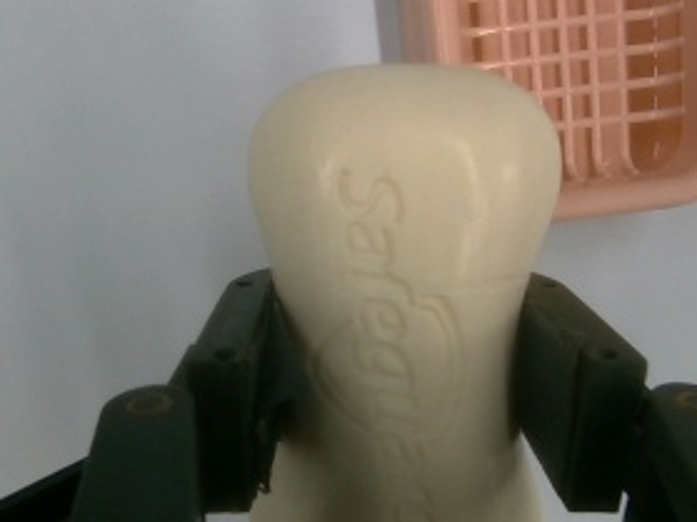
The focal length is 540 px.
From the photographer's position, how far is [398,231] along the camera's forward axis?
7.8cm

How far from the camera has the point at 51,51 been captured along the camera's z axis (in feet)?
0.539

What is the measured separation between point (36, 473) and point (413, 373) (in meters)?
0.172

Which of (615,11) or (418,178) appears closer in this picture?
(418,178)

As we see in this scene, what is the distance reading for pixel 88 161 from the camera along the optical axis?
171 millimetres

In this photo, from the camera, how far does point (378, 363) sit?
0.081m

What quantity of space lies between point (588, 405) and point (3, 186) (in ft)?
0.583

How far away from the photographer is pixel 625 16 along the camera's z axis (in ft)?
0.556

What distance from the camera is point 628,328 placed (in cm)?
19.8

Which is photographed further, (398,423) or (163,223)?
(163,223)

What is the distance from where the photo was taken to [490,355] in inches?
3.32

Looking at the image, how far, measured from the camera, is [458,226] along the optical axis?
0.257 feet

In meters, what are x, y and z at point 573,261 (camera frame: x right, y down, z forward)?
(0.079, 0.000, 0.192)

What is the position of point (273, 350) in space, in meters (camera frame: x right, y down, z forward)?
(-0.012, 0.014, 0.086)

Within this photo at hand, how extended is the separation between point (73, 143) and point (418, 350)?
0.464 feet

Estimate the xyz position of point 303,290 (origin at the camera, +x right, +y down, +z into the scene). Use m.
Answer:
(-0.007, 0.005, 0.083)

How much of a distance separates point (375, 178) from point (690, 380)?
187mm

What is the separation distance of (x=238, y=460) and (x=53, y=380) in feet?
0.463

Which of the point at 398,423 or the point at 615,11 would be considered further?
the point at 615,11

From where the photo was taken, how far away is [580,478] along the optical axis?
7.5 centimetres

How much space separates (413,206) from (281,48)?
0.374 feet
